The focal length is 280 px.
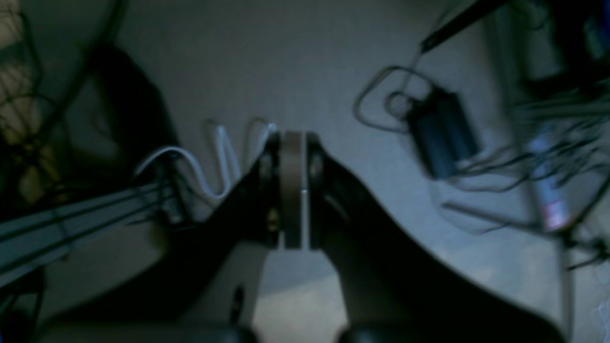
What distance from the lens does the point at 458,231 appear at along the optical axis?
1.718 ft

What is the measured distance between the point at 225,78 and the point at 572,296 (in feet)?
2.685

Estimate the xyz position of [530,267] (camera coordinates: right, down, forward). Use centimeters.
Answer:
(45.9, 19.6, 55.9)

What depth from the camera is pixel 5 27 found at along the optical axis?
0.415 m

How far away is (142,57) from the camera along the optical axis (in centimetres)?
44.0

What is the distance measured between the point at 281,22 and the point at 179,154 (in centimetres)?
27.3

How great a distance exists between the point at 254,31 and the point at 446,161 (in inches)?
15.20

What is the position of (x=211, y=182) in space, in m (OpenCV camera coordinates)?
(-0.159, 0.019, 0.466)

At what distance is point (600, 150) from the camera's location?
54.4cm

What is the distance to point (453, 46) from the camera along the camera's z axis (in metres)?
0.480

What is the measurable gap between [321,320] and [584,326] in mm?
581

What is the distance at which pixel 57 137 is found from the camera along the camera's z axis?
43.6cm

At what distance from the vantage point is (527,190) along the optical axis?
1.747ft

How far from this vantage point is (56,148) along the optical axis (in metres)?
0.437

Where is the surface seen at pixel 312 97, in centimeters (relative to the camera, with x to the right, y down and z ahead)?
(1.2, -12.3, 46.4)

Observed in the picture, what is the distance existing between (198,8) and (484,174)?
0.573 metres

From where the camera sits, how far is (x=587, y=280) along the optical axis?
1.895 ft

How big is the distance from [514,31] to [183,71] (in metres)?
0.571
